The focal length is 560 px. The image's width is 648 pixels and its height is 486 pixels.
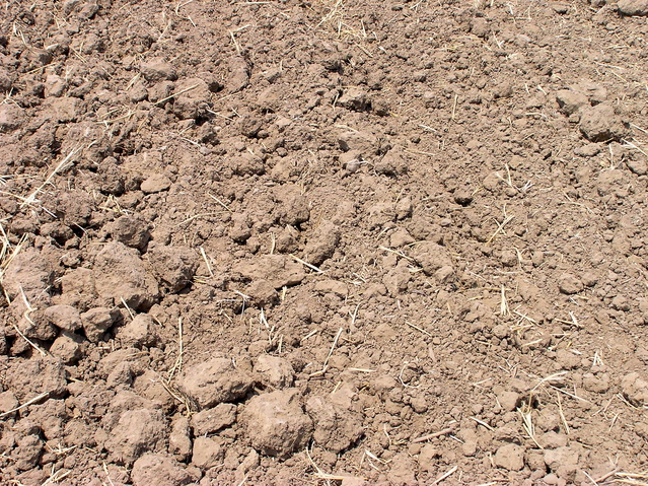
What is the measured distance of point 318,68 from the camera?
354 cm

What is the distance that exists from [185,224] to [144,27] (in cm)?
162

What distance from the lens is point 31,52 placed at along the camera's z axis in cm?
344

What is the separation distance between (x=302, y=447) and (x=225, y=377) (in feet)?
1.40

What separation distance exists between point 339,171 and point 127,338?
1.44 meters

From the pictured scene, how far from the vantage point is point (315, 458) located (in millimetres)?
2264

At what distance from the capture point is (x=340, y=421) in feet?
7.55

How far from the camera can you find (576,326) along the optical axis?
270 centimetres

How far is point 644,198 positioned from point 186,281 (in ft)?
8.33

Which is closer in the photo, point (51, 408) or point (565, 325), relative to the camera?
point (51, 408)

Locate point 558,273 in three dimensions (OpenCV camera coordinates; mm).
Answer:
(1207, 157, 2868)

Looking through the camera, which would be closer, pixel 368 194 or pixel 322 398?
pixel 322 398

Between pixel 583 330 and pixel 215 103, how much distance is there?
2396mm

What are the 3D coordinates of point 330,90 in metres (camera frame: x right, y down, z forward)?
(0.04, -0.95, 3.46)

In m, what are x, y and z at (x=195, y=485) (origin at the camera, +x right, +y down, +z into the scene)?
(-0.49, 0.92, 2.11)

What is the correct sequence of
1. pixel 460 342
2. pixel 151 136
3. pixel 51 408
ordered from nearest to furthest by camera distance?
pixel 51 408 → pixel 460 342 → pixel 151 136

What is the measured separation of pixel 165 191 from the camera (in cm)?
294

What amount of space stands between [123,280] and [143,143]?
0.93 m

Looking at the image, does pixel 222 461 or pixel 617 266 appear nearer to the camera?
pixel 222 461

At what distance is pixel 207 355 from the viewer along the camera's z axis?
2474 millimetres

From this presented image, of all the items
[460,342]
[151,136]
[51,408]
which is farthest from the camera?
[151,136]

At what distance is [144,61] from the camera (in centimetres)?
350

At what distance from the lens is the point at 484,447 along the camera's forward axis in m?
2.34
